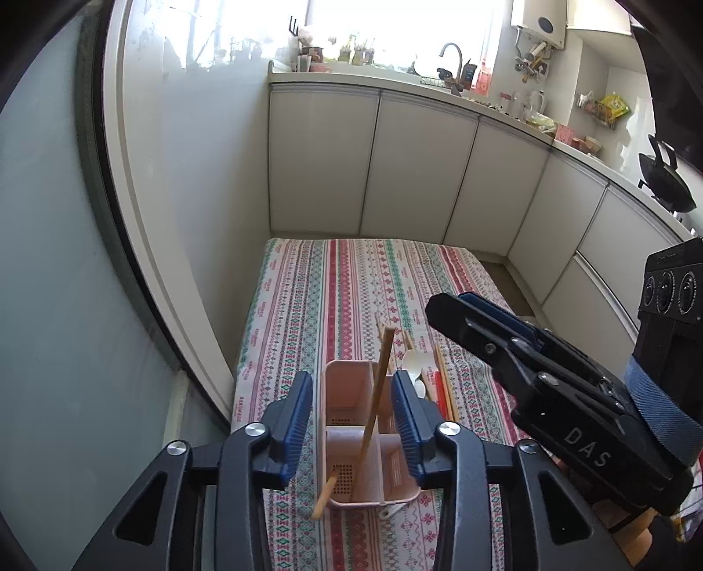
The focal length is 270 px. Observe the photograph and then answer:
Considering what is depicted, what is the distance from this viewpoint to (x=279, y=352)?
444 mm

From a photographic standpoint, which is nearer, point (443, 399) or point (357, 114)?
point (443, 399)

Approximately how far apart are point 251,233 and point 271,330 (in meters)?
0.528

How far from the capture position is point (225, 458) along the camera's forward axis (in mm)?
64

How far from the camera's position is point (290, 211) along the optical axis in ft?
3.558

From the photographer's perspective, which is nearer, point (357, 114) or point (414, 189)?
point (357, 114)

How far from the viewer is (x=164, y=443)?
195 millimetres

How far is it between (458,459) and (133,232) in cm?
22.6

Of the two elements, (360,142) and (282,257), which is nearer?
(282,257)

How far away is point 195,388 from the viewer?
274 millimetres

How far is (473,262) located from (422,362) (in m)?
0.404

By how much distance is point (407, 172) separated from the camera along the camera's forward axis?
965 mm

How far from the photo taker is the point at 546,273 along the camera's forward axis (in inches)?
37.84

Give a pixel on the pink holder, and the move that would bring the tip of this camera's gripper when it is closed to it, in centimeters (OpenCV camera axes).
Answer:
(343, 395), offset (-1.2, 7.4, 19.4)

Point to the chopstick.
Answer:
(374, 395)

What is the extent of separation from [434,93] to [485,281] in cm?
70.7

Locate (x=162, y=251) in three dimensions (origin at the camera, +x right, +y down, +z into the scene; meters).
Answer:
(-0.165, -0.050, 0.188)

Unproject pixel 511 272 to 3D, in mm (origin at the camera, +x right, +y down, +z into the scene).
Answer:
(843, -190, 1257)

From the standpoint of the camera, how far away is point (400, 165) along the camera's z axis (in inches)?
37.13
